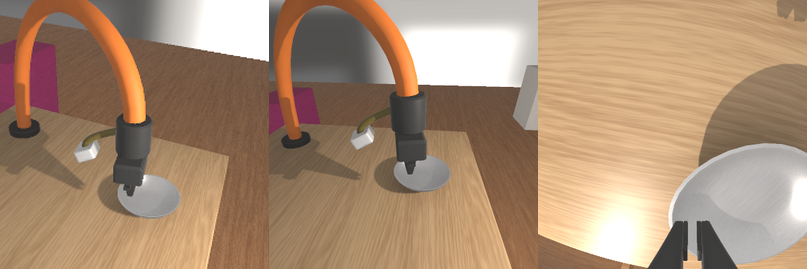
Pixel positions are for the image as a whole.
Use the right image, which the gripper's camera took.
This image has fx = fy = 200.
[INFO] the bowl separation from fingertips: 3.7 inches.
